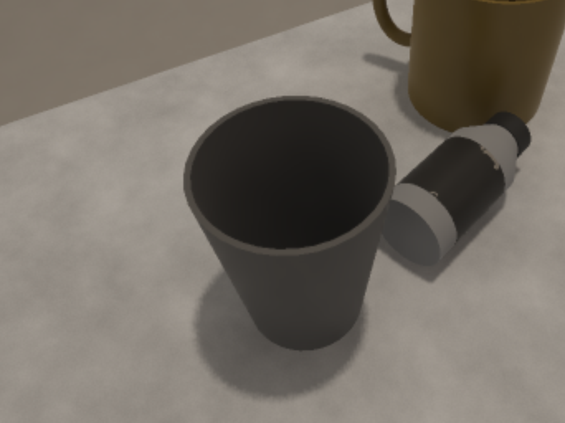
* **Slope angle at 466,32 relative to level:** 90 deg
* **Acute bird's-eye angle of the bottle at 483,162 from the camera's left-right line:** 45 deg
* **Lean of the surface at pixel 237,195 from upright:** 7 deg
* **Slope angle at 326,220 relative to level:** 83 deg
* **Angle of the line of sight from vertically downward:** 38 deg
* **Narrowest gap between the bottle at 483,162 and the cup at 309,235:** 2 cm
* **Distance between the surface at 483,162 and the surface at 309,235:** 11 cm
